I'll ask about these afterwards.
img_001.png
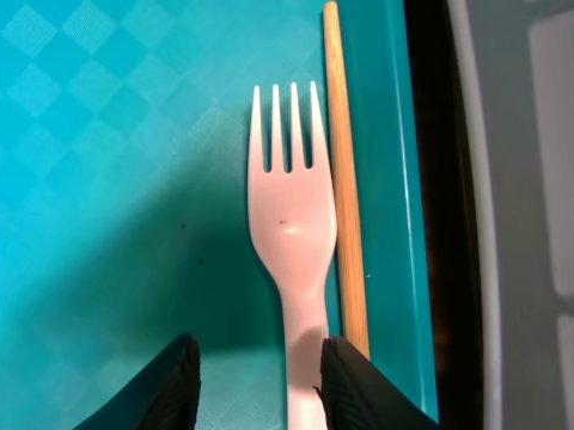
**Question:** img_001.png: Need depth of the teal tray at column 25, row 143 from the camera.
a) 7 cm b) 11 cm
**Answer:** b

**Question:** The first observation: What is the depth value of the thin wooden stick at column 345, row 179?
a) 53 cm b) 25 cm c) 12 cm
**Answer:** c

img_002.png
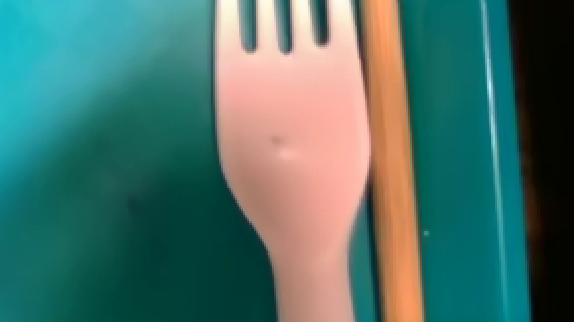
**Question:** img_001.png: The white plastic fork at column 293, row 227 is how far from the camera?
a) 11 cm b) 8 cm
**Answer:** a

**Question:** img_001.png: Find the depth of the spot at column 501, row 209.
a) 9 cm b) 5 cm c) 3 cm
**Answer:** a

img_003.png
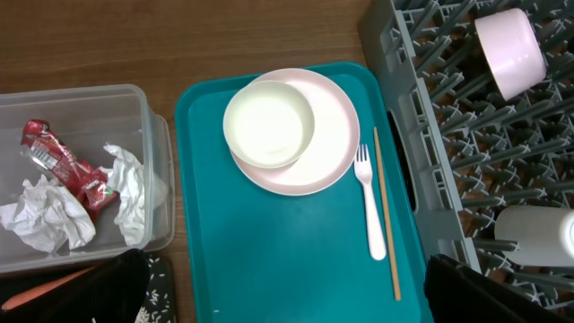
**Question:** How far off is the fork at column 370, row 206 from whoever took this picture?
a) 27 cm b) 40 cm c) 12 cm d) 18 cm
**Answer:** b

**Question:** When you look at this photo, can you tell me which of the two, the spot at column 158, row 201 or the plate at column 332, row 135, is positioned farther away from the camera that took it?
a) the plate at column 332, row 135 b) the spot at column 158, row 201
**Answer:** a

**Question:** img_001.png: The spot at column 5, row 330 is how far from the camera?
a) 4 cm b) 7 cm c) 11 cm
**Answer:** c

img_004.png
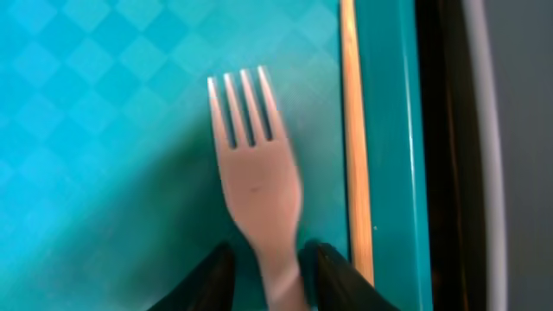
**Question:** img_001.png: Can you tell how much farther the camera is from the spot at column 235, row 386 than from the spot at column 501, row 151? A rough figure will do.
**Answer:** 3 cm

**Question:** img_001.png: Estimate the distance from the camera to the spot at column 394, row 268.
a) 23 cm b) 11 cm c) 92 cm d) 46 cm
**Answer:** b

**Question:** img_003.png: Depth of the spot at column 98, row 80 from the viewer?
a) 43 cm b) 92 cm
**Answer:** a

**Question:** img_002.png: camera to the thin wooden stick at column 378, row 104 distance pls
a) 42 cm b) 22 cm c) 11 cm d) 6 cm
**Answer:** c

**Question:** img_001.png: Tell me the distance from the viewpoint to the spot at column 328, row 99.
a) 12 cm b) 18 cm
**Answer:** a

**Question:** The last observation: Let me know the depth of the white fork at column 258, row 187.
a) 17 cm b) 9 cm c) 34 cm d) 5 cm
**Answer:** b

